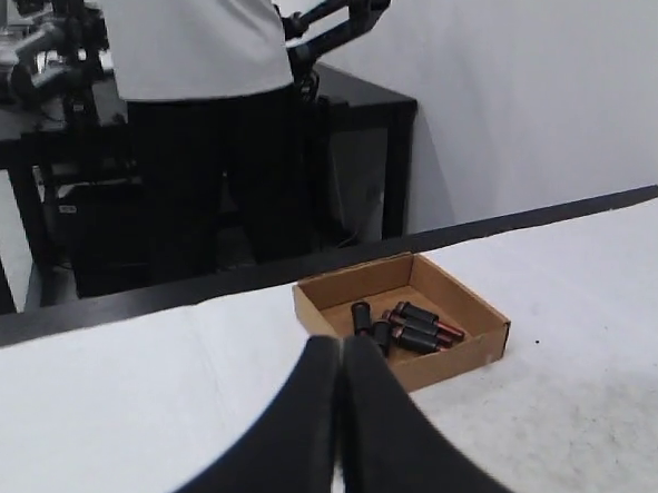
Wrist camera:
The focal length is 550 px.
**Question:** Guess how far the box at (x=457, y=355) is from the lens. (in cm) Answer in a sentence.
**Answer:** In this image, the depth of the box at (x=457, y=355) is roughly 48.6 cm.

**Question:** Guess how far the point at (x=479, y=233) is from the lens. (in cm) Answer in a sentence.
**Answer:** In this image, the depth of the point at (x=479, y=233) is roughly 76.7 cm.

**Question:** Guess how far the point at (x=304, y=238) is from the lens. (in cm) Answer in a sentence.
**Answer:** In this image, the depth of the point at (x=304, y=238) is roughly 141.3 cm.

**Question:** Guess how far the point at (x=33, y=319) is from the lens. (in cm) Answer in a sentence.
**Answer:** In this image, the depth of the point at (x=33, y=319) is roughly 58.9 cm.

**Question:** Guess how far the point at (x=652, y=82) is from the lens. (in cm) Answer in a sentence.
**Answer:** In this image, the depth of the point at (x=652, y=82) is roughly 89.6 cm.

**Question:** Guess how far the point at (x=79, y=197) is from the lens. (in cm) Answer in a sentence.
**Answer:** In this image, the depth of the point at (x=79, y=197) is roughly 183.6 cm.

